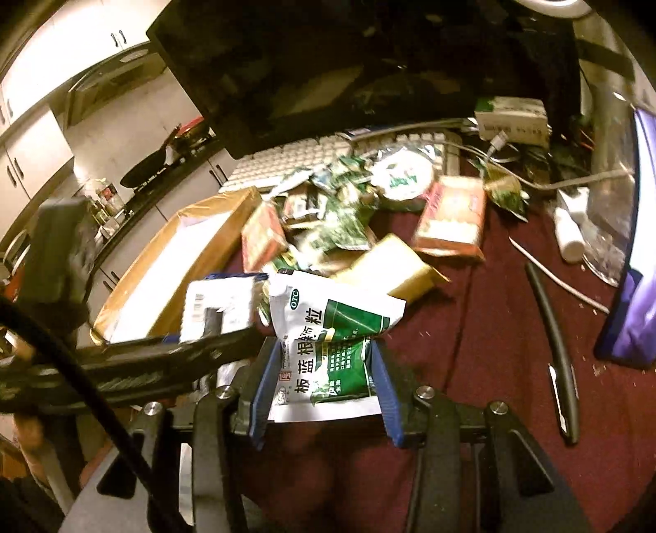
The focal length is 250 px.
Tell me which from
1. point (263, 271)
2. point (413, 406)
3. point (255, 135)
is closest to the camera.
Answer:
point (413, 406)

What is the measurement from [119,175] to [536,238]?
5.690 ft

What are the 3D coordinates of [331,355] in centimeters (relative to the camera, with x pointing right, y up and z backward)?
(0.2, -4.1, -11.1)

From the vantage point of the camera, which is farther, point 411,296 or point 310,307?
point 411,296

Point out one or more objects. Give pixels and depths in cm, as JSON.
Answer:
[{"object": "green-white sachet", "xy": [328, 341], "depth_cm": 11.3}]

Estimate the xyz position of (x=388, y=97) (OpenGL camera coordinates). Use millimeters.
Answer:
(90, 255, -313)

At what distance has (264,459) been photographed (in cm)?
12.3

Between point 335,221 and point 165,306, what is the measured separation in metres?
0.192

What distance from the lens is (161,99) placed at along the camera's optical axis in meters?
1.151

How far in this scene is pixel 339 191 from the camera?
0.250 meters

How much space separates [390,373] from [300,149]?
40.8cm

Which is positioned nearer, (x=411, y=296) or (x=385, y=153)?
(x=411, y=296)

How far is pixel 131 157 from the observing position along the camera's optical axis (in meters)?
1.090

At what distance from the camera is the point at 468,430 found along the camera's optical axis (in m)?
0.059

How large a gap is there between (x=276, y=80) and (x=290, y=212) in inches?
10.49

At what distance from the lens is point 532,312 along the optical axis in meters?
0.127

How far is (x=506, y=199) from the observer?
17.0 cm

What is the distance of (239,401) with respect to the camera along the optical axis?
68 millimetres
